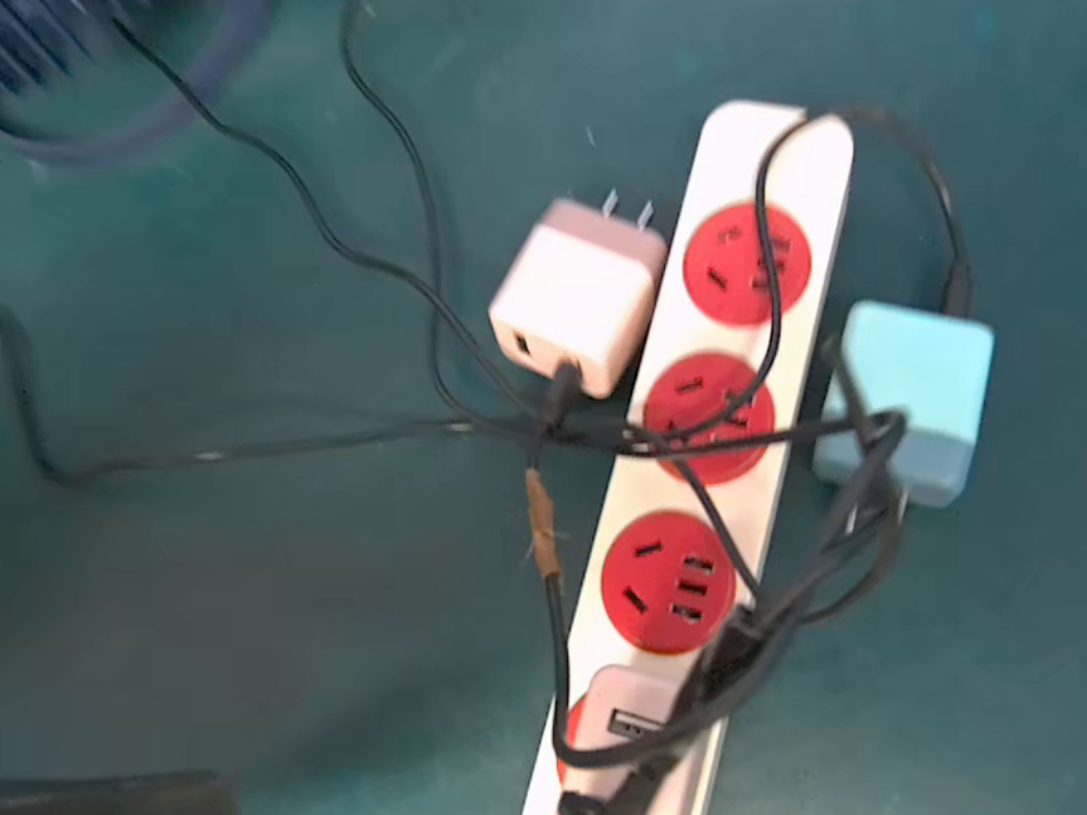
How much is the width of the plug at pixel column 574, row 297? 4.7cm
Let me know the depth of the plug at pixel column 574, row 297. 26.9cm
